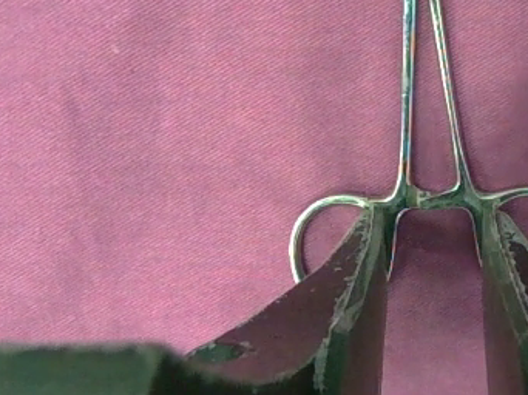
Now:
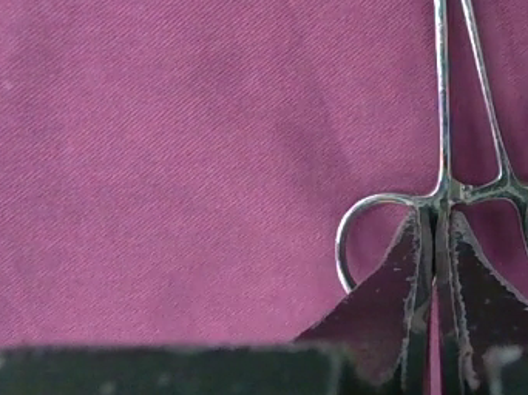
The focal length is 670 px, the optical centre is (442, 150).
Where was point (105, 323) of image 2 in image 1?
[178, 303]
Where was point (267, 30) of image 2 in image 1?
[390, 29]
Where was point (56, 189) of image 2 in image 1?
[148, 162]
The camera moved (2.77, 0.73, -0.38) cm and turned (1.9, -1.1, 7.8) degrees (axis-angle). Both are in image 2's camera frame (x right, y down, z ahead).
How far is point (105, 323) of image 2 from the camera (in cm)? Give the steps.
Match in image 1: (178, 303)
Lens distortion: small
Corrected for the turn = (178, 303) rotated by (-1.9, 1.1, -7.8) degrees = (215, 359)
Disparity in x = 215 - 105 = 110 px
Pixels from centre = 215 - 442 = -227 px
Depth = (focal length · move right - pixels from centre · move ahead) / disparity = (670 · 2.77 - (-227) · (-0.38)) / 110 = (1855.9 - 86.26) / 110 = 1769.64 / 110 = 16.1 cm
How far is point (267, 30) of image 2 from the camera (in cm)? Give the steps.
Match in image 1: (390, 29)
Lens distortion: small
Corrected for the turn = (390, 29) rotated by (-1.9, 1.1, -7.8) degrees = (389, 59)
Disparity in x = 389 - 267 = 122 px
Pixels from centre = 389 - 442 = -53 px
Depth = (focal length · move right - pixels from centre · move ahead) / disparity = (670 · 2.77 - (-53) · (-0.38)) / 122 = (1855.9 - 20.14) / 122 = 1835.76 / 122 = 15.0 cm
